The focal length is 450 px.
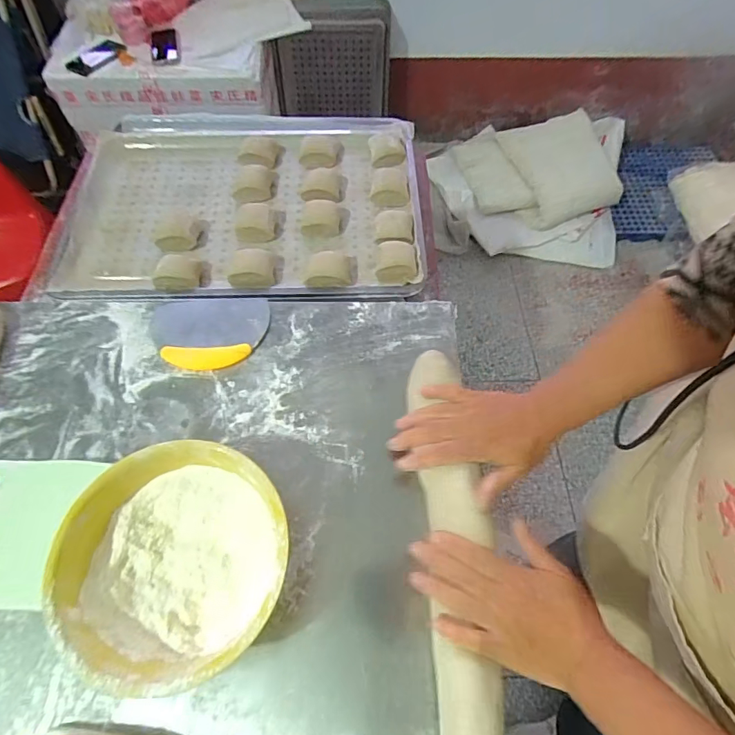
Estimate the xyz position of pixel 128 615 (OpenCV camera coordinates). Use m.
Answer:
(-0.223, 0.232, 0.423)

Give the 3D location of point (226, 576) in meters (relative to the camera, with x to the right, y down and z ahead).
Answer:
(-0.140, 0.207, 0.448)

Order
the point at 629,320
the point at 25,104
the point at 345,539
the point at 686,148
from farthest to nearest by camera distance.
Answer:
the point at 686,148 → the point at 25,104 → the point at 345,539 → the point at 629,320

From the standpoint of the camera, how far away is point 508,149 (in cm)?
169.2

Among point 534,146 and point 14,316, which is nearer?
point 14,316

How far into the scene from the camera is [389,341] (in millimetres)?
617

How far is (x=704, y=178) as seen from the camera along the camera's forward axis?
53.55 inches

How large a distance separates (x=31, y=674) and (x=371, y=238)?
2.264ft

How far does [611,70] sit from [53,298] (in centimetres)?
203.9

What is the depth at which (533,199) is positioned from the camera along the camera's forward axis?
1664mm

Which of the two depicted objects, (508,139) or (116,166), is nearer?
(116,166)

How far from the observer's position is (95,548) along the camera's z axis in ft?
1.466

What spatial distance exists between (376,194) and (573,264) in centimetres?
112.7

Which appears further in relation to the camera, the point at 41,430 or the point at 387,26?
the point at 387,26

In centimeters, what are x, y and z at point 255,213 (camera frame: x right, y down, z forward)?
(-19.1, -26.4, 77.7)

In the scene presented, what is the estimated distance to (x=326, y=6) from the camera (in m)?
1.506

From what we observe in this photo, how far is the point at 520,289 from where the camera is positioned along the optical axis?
5.365 ft

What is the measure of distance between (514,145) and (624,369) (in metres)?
1.542

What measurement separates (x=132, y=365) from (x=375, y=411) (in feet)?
1.068

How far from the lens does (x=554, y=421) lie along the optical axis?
18.17 inches

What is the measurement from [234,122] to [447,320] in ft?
2.057

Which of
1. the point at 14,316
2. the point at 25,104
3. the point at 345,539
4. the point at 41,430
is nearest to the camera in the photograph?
the point at 345,539

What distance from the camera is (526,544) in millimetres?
457
